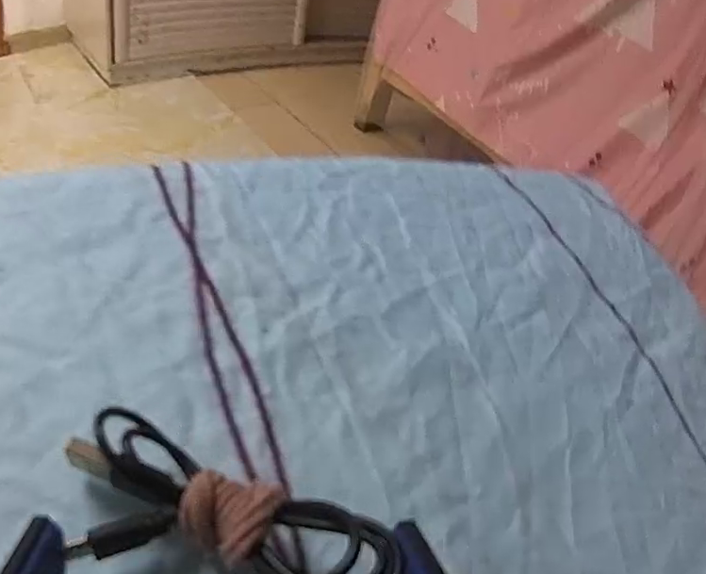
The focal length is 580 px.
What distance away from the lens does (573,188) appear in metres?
0.305

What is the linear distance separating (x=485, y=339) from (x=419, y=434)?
51 millimetres

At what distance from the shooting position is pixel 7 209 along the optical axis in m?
0.188

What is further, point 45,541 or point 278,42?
point 278,42

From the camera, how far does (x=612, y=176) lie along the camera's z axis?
127.6 cm

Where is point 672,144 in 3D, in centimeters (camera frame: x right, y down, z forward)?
(73.9, -34.8, 115.8)

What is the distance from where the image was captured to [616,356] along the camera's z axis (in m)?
0.215

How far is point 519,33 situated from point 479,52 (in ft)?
0.461

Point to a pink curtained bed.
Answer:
(685, 5)

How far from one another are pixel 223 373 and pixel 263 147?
64.45 inches

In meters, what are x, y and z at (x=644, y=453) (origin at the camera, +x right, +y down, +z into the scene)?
(0.106, 0.052, 0.182)

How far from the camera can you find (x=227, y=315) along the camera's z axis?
0.579ft

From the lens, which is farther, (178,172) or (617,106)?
(617,106)

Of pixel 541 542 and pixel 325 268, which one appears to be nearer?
pixel 541 542

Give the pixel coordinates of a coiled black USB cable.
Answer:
[214, 518]

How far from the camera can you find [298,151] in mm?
1746

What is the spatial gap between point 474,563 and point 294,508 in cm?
5.6

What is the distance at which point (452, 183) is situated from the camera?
0.886 ft

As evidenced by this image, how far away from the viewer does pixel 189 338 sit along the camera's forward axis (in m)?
0.166
